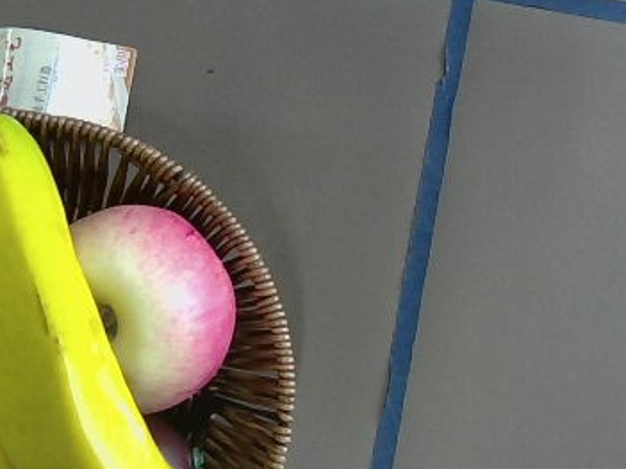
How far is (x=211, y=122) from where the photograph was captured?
382mm

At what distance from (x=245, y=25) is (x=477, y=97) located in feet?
0.369

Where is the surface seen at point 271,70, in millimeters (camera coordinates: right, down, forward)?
(-19, -76, 382)

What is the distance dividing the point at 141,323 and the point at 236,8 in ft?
0.541

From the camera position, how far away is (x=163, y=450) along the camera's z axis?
1.093ft

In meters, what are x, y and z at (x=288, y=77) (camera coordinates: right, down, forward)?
(-0.012, -0.073, 0.382)

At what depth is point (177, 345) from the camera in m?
0.299

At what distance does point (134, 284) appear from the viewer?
0.966 ft

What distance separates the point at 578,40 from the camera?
0.382 m

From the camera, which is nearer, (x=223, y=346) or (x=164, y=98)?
(x=223, y=346)

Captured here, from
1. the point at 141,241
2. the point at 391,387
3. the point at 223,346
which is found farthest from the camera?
the point at 391,387

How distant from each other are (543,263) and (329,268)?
99mm

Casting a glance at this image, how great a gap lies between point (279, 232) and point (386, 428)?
10.3 cm

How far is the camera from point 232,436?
35.8 cm

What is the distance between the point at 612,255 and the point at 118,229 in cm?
22.4

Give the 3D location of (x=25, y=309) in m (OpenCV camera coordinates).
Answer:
(-0.090, 0.024, 0.262)

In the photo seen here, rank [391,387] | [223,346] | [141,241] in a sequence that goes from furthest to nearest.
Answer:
[391,387]
[223,346]
[141,241]

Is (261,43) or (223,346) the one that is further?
(261,43)

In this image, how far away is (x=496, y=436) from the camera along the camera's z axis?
0.380 m

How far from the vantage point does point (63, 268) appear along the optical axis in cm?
27.2

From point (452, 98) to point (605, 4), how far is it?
84 millimetres

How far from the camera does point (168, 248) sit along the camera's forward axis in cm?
30.6

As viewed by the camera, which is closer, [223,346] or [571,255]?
[223,346]
